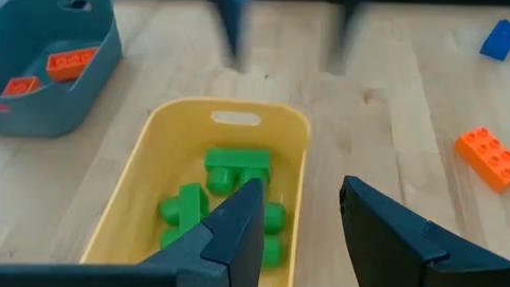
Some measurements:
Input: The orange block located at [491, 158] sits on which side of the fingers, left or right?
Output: The orange block located at [491, 158]? right.
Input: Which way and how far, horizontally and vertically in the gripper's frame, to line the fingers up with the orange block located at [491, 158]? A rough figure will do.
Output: The alignment correction needed for the orange block located at [491, 158] in the gripper's own frame is 209 mm right and 79 mm down.
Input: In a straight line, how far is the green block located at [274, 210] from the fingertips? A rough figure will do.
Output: About 195 mm from the green block located at [274, 210].
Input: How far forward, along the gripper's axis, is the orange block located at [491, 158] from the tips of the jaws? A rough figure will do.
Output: The orange block located at [491, 158]: 218 mm.
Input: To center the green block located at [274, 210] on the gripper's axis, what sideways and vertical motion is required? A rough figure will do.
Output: The alignment correction needed for the green block located at [274, 210] in the tool frame is 8 mm left and 105 mm down.
